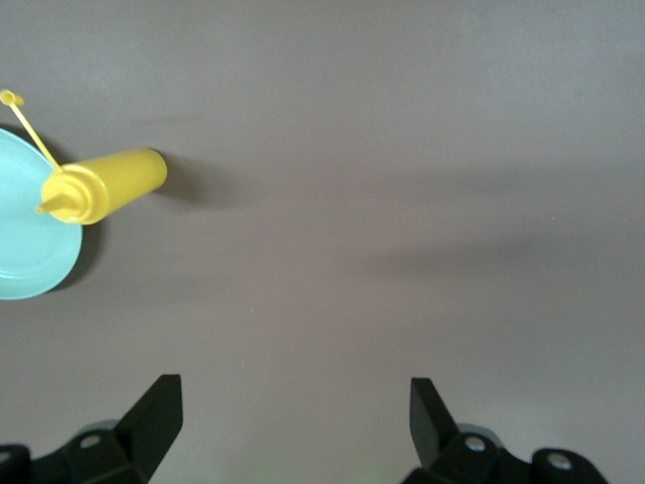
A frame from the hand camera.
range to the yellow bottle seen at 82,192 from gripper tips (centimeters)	23.7
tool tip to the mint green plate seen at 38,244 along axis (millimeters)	294
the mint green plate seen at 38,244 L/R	left
